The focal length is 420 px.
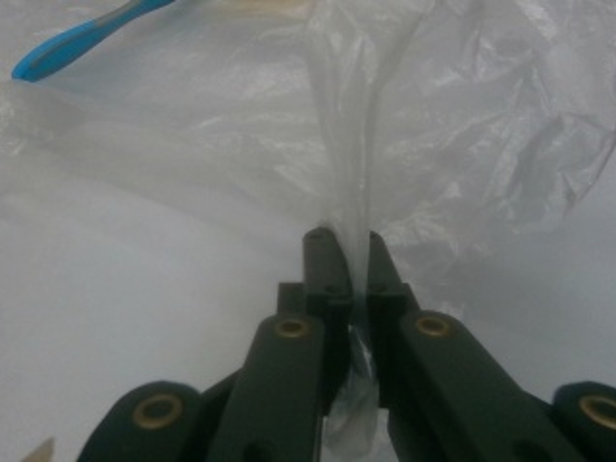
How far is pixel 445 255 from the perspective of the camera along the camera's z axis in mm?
163

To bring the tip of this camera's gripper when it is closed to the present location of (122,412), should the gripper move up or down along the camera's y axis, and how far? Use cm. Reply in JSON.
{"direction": "down", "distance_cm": 1.7}

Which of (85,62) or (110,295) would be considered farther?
(85,62)

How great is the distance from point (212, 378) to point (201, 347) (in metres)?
0.012

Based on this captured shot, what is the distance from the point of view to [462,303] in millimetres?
155

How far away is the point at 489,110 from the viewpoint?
0.567 feet

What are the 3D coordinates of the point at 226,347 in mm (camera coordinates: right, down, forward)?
(-30, 42, 152)

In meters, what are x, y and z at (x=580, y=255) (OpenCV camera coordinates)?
(0.106, 0.009, 0.163)

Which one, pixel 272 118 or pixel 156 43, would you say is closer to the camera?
pixel 272 118

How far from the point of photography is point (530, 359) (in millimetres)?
146

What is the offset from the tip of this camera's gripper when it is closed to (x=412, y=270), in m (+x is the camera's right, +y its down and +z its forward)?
(0.033, 0.009, 0.049)

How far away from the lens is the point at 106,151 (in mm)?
196

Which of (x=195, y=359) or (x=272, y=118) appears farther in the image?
(x=272, y=118)

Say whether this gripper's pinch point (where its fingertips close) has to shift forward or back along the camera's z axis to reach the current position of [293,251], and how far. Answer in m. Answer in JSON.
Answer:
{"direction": "forward", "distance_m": 0.056}

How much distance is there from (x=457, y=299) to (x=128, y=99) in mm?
180

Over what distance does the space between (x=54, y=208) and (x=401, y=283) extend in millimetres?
166

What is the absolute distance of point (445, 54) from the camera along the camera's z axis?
6.97 inches

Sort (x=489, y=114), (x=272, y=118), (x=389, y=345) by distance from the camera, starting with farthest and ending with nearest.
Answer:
(x=272, y=118) → (x=489, y=114) → (x=389, y=345)

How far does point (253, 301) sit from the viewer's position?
16.0cm

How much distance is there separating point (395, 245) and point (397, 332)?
0.095m

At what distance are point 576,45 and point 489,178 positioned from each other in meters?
0.064

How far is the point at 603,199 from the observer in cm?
17.4

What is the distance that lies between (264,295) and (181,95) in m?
0.113

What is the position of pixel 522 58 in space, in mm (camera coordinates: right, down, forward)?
(88, -71, 172)

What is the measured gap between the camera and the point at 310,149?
185 mm

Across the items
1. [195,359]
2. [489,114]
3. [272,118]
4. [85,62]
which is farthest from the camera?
[85,62]

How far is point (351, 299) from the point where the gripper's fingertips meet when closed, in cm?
3.2
